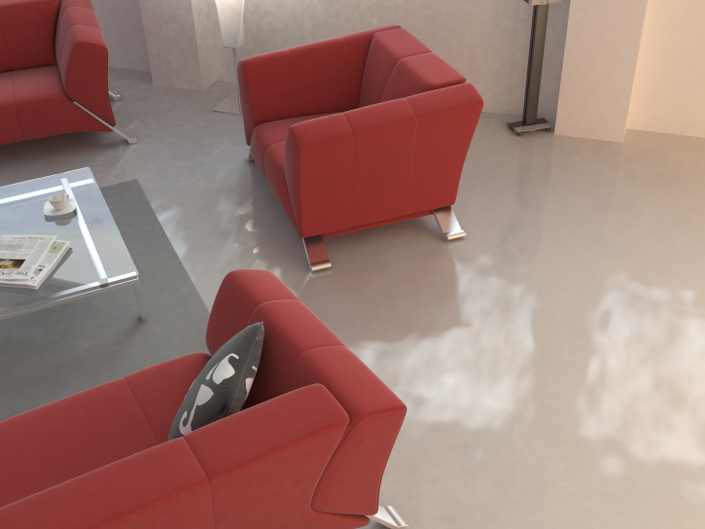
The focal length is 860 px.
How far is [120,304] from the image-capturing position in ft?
13.0

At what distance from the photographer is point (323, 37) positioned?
5686mm

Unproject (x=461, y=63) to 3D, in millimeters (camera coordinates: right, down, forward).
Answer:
(681, -1255, 5457)

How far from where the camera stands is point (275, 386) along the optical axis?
2.64 meters

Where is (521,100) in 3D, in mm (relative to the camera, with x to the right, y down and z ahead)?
(1057, -1023, 5453)

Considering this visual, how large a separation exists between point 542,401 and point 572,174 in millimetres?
1878

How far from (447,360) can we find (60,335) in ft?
5.58

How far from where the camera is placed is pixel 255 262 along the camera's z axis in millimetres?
4239

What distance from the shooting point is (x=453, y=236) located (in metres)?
4.33

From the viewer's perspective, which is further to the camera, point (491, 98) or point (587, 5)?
point (491, 98)

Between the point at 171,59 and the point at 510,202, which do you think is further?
the point at 171,59

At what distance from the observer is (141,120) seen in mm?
5633

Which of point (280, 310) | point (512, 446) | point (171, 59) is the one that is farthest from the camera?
point (171, 59)

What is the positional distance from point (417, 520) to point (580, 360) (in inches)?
42.7

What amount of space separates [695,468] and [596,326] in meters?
0.83

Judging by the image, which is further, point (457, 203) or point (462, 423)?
point (457, 203)

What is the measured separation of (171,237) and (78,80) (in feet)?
4.16

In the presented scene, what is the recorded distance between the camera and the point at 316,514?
8.36ft

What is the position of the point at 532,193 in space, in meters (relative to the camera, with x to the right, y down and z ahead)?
(0.97, -0.39, 4.71)

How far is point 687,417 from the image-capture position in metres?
3.29

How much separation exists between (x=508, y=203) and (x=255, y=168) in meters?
1.47

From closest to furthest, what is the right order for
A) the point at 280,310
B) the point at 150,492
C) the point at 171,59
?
the point at 150,492
the point at 280,310
the point at 171,59

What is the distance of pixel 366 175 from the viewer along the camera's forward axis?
4.08 metres
